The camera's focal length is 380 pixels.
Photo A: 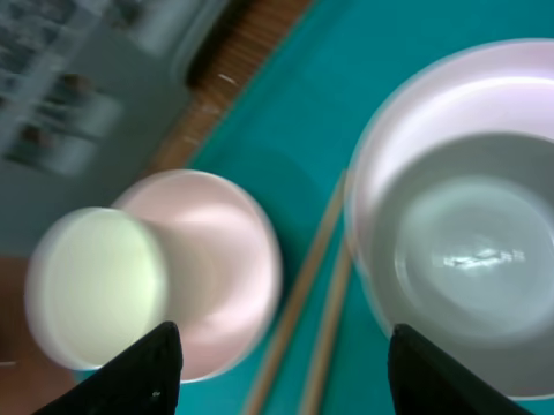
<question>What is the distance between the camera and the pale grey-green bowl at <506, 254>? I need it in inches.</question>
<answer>approx. 8.2 inches</answer>
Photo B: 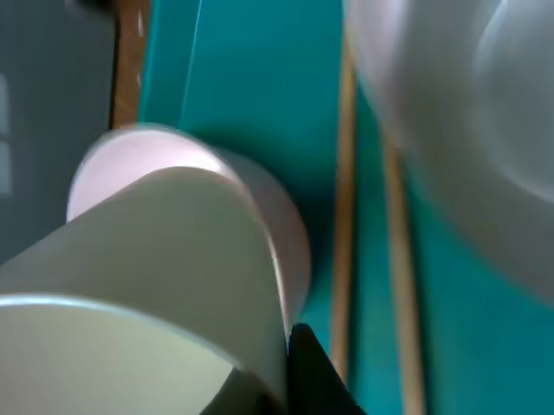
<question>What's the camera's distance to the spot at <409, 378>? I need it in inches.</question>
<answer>approx. 5.9 inches</answer>
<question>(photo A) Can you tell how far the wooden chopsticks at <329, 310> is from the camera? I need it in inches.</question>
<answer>approx. 9.2 inches</answer>
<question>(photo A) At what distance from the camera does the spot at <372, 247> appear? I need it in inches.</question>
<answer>approx. 8.6 inches</answer>
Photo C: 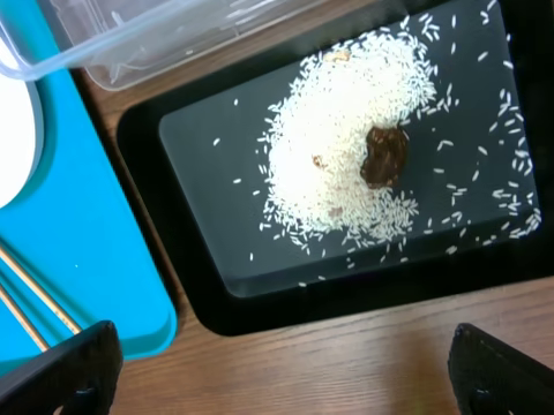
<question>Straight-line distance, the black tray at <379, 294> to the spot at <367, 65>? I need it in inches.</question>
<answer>approx. 6.5 inches</answer>
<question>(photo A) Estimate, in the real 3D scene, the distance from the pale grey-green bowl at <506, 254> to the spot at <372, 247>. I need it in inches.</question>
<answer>approx. 2.9 inches</answer>
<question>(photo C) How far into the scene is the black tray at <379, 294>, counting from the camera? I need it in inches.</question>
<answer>approx. 11.2 inches</answer>
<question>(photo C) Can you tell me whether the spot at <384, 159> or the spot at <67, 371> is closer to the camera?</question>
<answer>the spot at <67, 371></answer>
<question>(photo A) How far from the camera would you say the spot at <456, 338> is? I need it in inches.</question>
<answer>approx. 7.9 inches</answer>
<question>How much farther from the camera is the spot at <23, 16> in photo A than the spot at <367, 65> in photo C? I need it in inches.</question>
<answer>3.0 inches</answer>
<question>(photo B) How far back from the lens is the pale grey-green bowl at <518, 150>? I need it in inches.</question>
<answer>approx. 4.8 inches</answer>
